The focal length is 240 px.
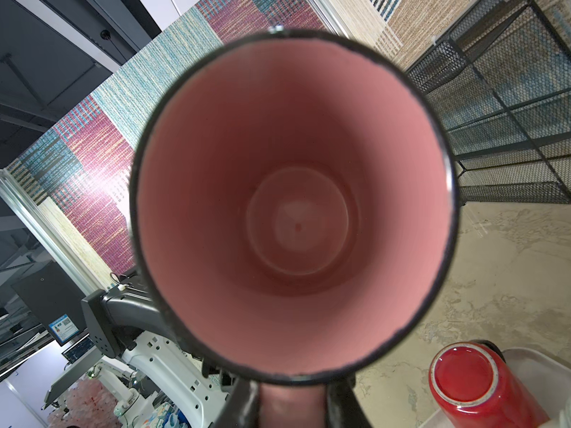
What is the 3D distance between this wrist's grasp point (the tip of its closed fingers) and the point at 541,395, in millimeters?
375

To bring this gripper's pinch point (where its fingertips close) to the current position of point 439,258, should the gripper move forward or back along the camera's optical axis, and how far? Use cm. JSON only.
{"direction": "back", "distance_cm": 4.2}

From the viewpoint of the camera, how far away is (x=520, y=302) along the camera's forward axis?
0.375 m

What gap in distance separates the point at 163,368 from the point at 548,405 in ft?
1.857

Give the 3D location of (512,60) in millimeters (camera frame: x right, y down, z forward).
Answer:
(402, -252, 412)

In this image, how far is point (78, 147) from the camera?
72.1 cm

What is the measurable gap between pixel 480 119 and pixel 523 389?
50.1cm

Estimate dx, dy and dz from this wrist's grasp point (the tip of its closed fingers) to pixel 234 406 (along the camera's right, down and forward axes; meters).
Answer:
(-0.016, -0.002, -0.031)

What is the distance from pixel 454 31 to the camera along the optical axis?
0.423 m

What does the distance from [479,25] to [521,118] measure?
0.641ft

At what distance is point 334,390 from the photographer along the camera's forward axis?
68mm

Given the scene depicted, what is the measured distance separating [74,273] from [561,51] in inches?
45.75

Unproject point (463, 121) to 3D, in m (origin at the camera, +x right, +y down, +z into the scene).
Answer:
(0.431, -0.209, 0.569)

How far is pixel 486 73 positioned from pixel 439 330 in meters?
0.474

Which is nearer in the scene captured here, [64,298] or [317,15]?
[317,15]

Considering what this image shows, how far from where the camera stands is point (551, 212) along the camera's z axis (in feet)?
1.525

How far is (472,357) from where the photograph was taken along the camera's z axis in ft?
0.894

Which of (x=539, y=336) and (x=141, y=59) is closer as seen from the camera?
(x=539, y=336)

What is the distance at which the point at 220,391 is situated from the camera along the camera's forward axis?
46.3 cm

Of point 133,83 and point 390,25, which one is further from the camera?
point 133,83

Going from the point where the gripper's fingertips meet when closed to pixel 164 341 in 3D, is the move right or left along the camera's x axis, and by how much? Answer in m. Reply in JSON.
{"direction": "left", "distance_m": 0.244}

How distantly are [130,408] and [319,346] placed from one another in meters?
1.544

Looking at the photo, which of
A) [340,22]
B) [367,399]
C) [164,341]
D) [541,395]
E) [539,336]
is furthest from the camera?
[340,22]

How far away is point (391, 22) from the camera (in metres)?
0.563

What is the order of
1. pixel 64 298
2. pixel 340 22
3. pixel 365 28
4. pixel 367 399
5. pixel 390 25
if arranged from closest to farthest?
pixel 367 399
pixel 390 25
pixel 365 28
pixel 340 22
pixel 64 298

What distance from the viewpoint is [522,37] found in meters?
0.373

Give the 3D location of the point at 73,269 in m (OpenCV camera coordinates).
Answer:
(-0.621, 0.152, 0.719)
